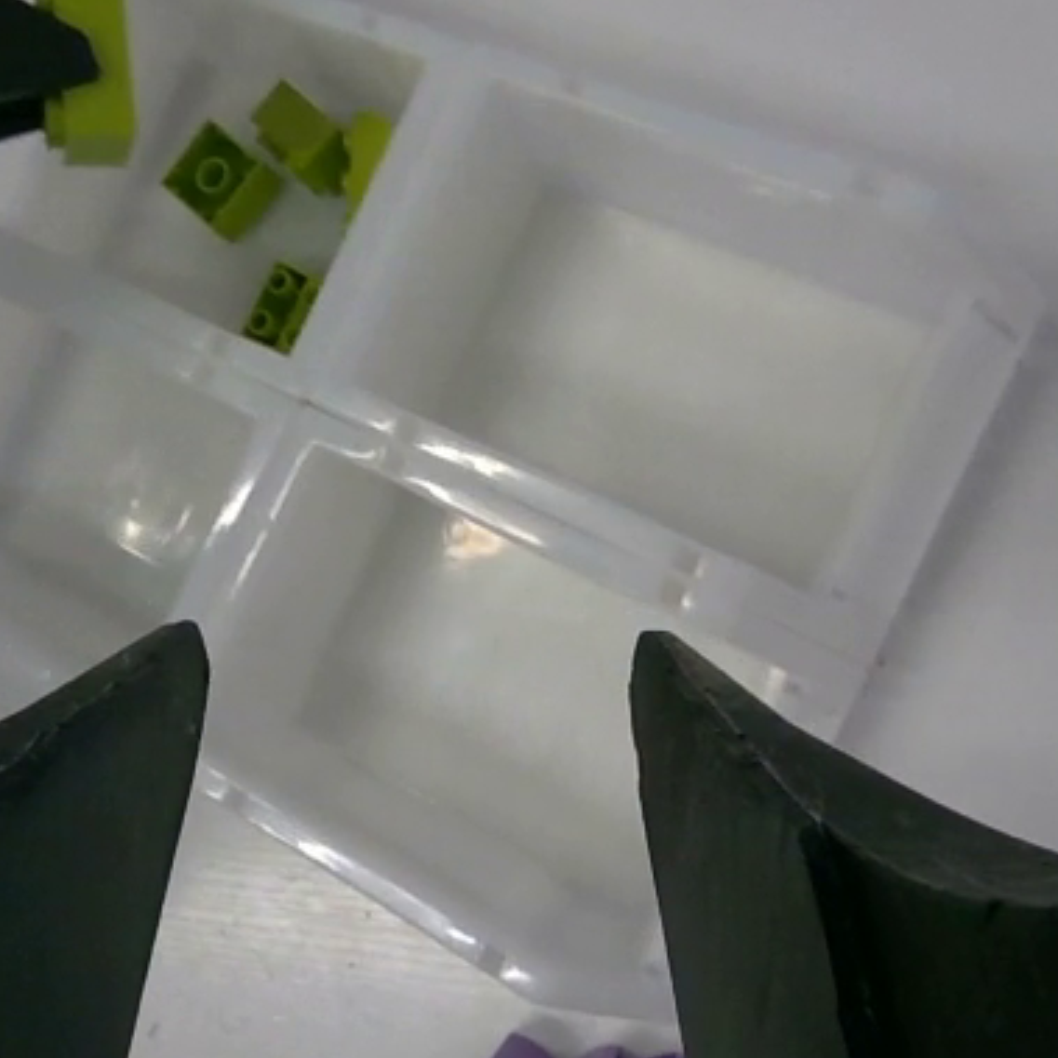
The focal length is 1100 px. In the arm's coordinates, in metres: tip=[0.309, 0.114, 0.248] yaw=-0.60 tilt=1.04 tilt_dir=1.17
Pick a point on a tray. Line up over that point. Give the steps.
Tray: pixel (928, 503)
Spot straight below the gripper: (667, 664)
Gap right in the image ≈ 0.081 m
Gap up in the image ≈ 0.046 m
Image right, in the arm's axes = (cos(yaw), sin(yaw)) = (cos(-0.60), sin(-0.60)) = (0.825, -0.565)
Image up, in the arm's axes = (-sin(yaw), cos(yaw)) = (0.565, 0.825)
Move = gap right × image right + gap up × image up = 0.081 × (0.825, -0.565) + 0.046 × (0.565, 0.825) = (0.093, -0.008) m
Target = tip + move = (0.309, 0.114) + (0.093, -0.008) = (0.402, 0.106) m
Length of the move = √(0.093² + (-0.008)²) = 0.093 m
Lined up before the move (within 0.02 m)? 0.093 ≥ 0.02, so no
